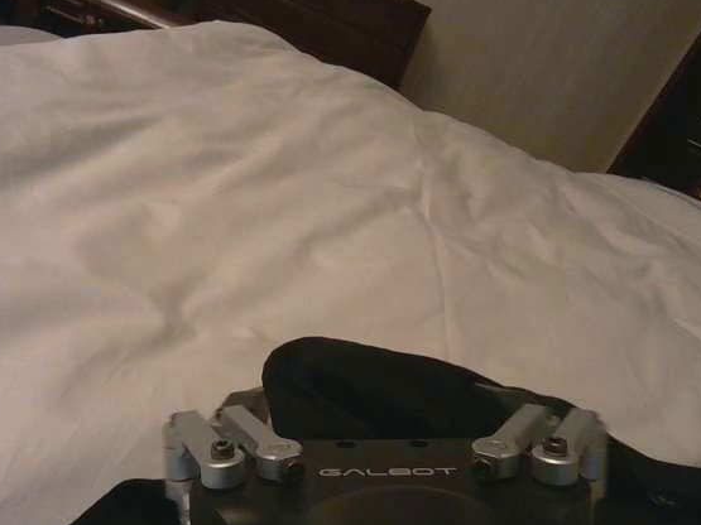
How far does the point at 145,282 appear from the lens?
28.5cm

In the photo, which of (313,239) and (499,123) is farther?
(499,123)

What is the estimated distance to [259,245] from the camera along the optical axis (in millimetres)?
371

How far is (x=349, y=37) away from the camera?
2625 millimetres

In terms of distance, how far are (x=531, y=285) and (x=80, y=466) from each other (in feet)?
1.397

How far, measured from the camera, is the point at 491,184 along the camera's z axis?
0.819 meters

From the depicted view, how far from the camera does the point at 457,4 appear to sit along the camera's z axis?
2.981 m

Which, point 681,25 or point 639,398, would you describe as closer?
point 639,398

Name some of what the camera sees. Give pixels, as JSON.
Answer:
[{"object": "black T-shirt", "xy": [382, 383]}]

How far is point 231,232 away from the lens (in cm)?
37.3

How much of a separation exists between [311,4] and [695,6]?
2240mm

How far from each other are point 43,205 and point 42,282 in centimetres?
9.0

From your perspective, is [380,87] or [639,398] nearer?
[639,398]

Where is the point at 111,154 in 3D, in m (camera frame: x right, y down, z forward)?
(-0.192, -0.087, 0.400)

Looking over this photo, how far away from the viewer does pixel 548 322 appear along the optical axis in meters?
0.437

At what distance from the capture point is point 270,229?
0.397m

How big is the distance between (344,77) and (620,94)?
2.744 m

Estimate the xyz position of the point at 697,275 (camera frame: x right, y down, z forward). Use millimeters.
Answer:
(530, 21, 760)
